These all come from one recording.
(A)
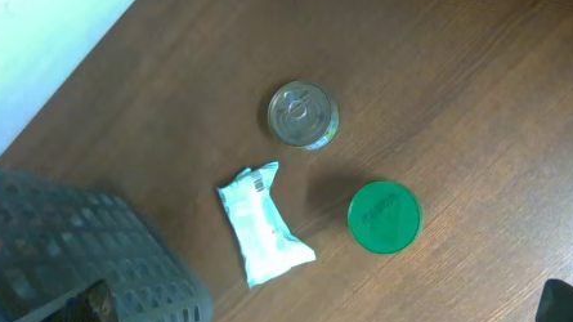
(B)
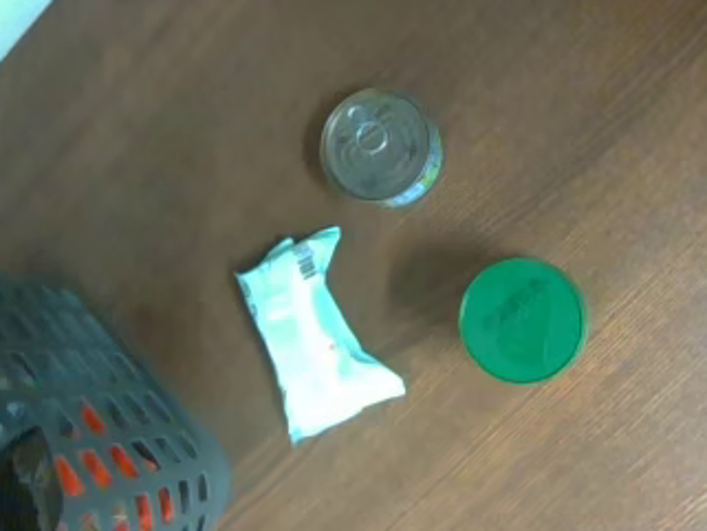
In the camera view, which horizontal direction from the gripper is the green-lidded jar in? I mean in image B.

right

